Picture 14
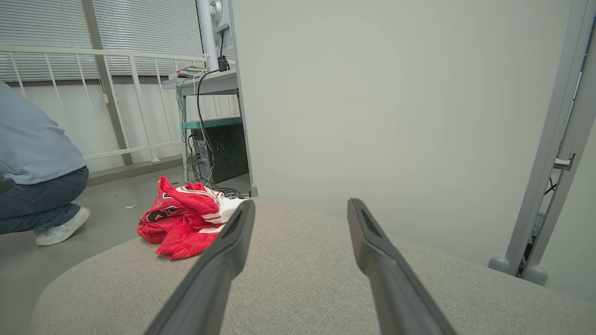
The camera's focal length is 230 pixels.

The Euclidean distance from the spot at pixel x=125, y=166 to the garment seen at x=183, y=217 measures 224.8 centimetres.
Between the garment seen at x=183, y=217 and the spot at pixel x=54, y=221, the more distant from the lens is the spot at pixel x=54, y=221.
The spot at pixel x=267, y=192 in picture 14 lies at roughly 108.5 centimetres from the camera.
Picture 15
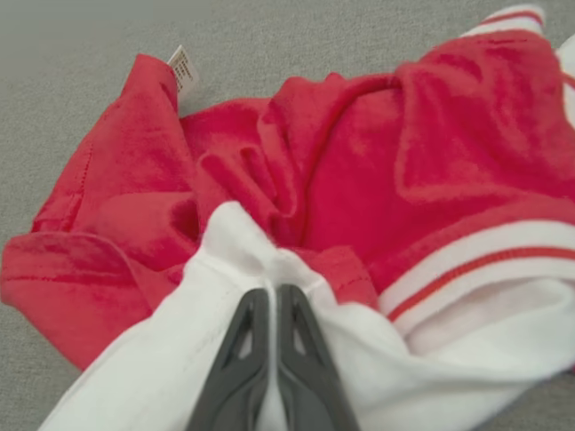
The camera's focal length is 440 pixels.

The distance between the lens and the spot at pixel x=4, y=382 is 21.4 centimetres.
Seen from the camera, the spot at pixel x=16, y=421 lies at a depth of 19.8 centimetres.
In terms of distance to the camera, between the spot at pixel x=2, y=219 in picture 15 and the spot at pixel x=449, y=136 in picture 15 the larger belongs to the spot at pixel x=2, y=219 in picture 15.
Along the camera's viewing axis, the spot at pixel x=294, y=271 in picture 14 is 33.1 centimetres out.
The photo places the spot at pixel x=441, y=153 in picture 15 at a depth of 14.1 centimetres.
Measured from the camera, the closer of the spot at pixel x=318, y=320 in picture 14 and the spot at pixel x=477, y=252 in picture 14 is the spot at pixel x=318, y=320 in picture 14.
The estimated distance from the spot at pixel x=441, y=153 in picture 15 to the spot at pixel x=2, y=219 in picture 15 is 27.8 centimetres.
